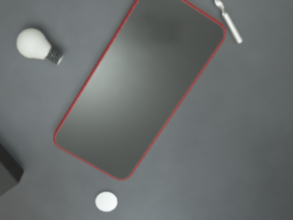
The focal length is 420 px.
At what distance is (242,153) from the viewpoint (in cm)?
37.2

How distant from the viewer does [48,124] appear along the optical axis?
13.75 inches

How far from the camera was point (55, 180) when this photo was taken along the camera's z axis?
0.366m

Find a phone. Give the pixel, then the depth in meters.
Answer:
(139, 81), 0.336 meters

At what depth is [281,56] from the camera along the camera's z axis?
0.347m

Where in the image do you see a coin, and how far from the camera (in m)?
[106,201], 0.374 m

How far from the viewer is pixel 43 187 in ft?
1.205

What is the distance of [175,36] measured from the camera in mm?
327

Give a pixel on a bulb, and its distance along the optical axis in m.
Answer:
(37,46), 0.307 m

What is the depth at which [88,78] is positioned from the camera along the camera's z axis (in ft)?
1.092
